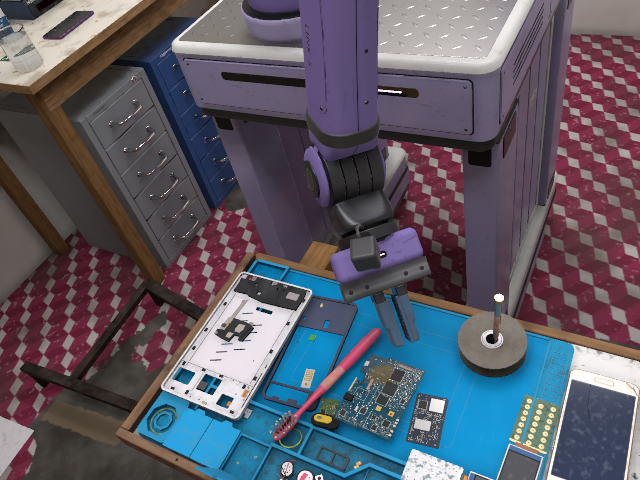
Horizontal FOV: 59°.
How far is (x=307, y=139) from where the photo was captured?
55.96 inches

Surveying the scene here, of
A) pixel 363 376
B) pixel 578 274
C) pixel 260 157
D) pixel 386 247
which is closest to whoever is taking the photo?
pixel 386 247

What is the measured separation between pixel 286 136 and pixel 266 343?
69.9 cm

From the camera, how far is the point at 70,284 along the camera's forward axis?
2.044 m

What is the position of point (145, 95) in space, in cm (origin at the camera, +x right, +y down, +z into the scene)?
(-53.4, -44.2, 174.6)

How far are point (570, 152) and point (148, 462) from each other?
1.667 meters

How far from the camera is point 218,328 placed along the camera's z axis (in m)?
0.778

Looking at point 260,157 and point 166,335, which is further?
point 166,335

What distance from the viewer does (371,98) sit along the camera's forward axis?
0.541 meters

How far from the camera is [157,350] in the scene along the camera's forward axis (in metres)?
1.754

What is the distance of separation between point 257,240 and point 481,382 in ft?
4.646

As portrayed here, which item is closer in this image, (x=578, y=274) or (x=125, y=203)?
(x=578, y=274)

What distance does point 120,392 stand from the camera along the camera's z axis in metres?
1.674

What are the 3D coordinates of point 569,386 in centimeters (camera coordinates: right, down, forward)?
(27.4, 16.1, 62.5)

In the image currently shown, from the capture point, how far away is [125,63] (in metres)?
1.790

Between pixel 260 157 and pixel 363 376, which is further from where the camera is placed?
pixel 260 157

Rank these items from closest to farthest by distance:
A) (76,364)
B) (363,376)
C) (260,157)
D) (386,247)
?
(386,247) < (363,376) < (260,157) < (76,364)

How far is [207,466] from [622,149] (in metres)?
1.829

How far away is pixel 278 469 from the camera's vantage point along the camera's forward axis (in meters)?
0.633

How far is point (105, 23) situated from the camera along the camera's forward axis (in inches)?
60.41

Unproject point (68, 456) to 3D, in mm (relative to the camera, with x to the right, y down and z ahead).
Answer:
(-689, 593, 1562)

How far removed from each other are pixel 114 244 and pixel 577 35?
2.116 m

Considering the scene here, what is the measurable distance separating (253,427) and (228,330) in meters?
0.144
